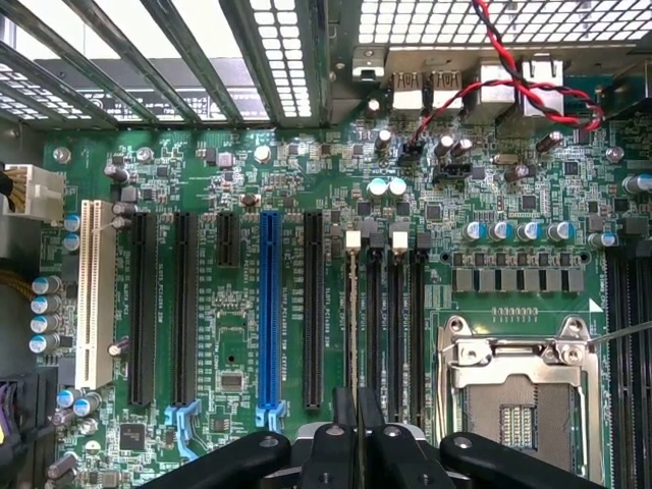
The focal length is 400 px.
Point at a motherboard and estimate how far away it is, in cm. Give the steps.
Position in the image: (248, 272)
Edges: (57, 303), (607, 301)
Apparent span = sqrt((607 - 57)**2 + (303 - 301)**2) = 550 px
True span ~ 26.8 cm
Depth = focal length * true span / apparent span = 400 * 26.8 / 550 = 19.5 cm
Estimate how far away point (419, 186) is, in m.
0.196
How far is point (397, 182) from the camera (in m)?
0.188
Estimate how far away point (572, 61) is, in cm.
17.1
